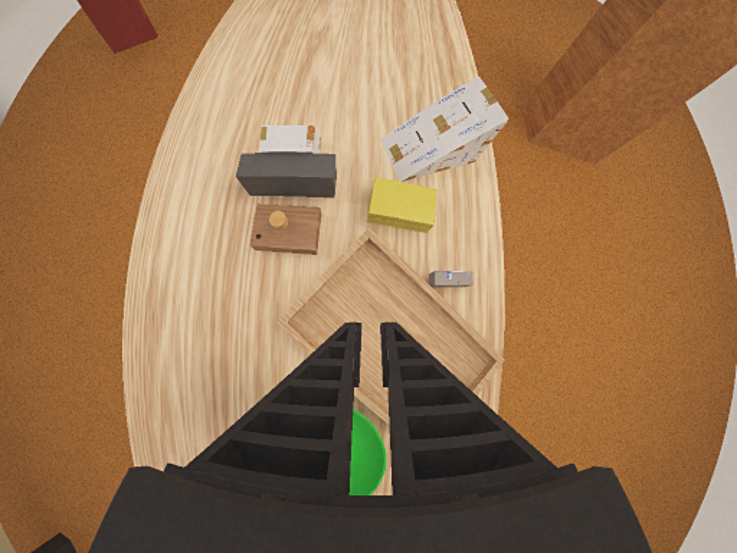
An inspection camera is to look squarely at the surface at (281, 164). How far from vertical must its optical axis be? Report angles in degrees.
0

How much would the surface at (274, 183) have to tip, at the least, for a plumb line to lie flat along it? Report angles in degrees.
1

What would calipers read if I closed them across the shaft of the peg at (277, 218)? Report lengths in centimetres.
2.0

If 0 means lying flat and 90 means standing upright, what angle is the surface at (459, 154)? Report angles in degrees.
90

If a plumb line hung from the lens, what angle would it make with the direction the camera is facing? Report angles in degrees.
9

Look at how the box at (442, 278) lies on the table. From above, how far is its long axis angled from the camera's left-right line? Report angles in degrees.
0

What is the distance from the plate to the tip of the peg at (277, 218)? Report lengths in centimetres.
1.5

